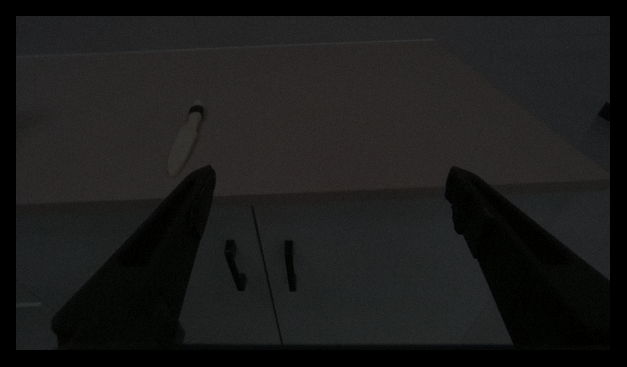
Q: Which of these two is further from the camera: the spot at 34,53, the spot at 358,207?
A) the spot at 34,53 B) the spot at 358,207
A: A) the spot at 34,53
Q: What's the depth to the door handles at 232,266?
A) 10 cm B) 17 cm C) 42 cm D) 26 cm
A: C) 42 cm
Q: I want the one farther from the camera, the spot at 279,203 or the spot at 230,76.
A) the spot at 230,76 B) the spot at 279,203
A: A) the spot at 230,76
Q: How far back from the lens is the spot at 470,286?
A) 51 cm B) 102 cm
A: A) 51 cm
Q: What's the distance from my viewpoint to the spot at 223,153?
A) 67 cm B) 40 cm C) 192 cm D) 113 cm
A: B) 40 cm
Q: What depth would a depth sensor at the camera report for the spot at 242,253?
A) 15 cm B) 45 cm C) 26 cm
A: B) 45 cm
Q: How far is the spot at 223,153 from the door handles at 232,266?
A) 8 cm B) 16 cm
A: B) 16 cm
